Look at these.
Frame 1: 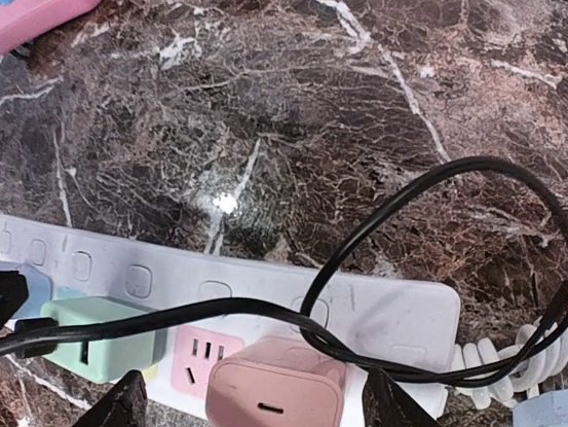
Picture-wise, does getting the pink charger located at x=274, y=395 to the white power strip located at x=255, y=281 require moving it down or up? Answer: up
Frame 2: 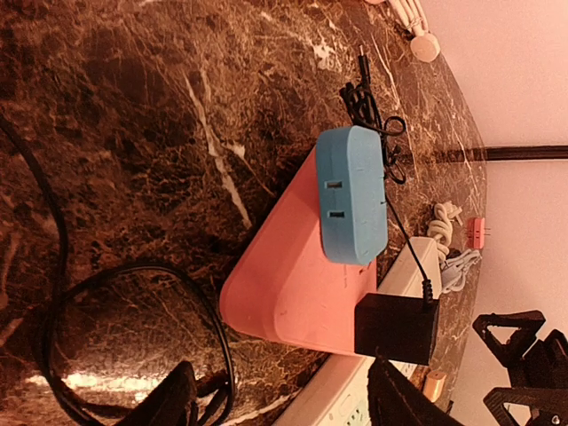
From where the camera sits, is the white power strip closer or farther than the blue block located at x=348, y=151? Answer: farther
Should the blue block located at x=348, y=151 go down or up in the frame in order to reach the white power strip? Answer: down
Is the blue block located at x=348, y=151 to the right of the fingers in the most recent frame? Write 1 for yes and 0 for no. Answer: 1
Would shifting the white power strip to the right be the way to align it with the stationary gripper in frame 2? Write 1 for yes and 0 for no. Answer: 0
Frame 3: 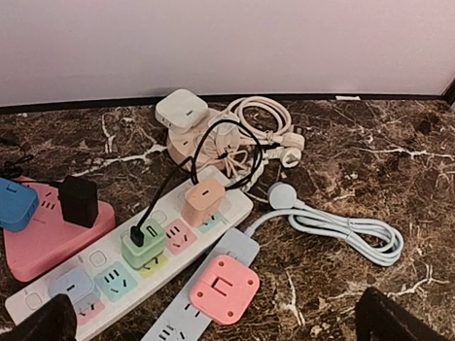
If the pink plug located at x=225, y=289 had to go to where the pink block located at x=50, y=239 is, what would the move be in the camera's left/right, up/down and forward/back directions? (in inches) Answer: left 7.1, up 1.8, back 0.0
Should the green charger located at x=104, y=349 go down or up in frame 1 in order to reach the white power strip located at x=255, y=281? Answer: up
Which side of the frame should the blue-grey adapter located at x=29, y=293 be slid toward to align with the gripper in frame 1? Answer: right
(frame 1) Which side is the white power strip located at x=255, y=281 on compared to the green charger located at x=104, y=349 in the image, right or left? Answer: right
